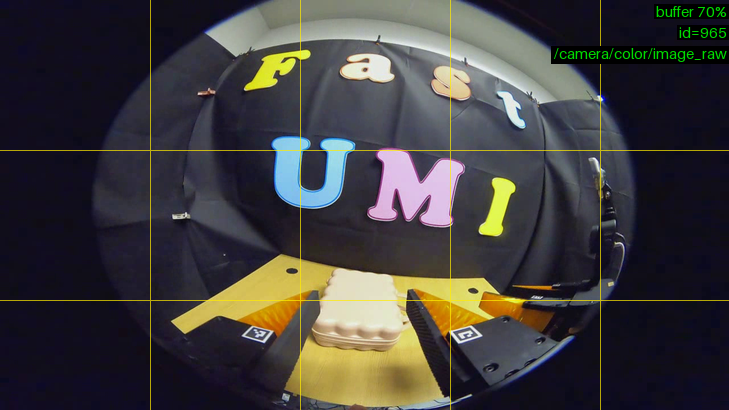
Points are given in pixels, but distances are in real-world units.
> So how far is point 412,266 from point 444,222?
26.6 cm
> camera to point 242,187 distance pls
69.6 cm
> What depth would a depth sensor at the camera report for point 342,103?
58.4 cm
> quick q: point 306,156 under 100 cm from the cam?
Yes
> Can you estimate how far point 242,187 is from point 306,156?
35.6 cm
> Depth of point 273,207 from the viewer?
71.7 cm
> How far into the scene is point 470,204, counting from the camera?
65.5 cm
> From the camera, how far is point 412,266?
75.8 cm
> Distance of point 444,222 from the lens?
68.3 cm
